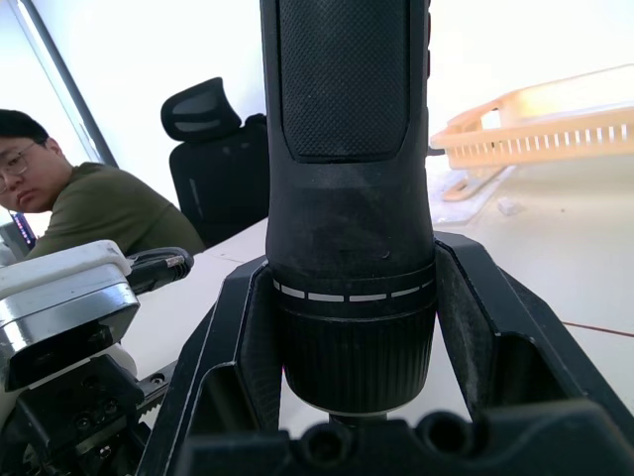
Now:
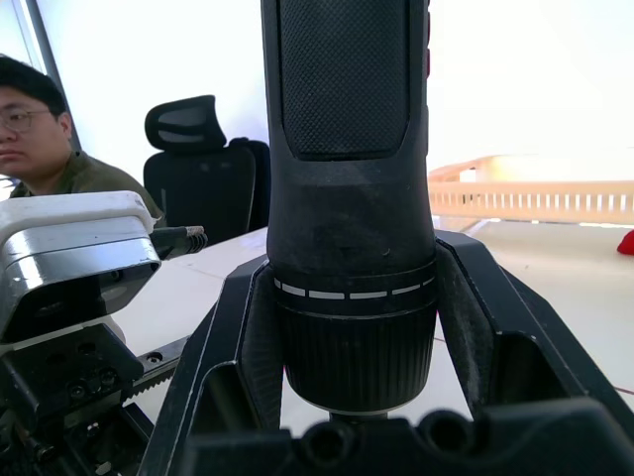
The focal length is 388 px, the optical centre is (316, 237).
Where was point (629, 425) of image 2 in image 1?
on the gripper
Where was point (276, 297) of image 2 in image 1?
on the gripper
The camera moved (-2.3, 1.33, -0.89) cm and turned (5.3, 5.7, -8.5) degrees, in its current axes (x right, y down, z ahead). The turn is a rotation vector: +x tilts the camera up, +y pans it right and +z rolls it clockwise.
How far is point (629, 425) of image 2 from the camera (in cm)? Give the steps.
In image 1: it moves with the camera, so can't triangulate
Estimated depth ≈ 5.0 cm
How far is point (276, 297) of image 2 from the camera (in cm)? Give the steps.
In image 1: it moves with the camera, so can't triangulate
Estimated depth ≈ 8.5 cm
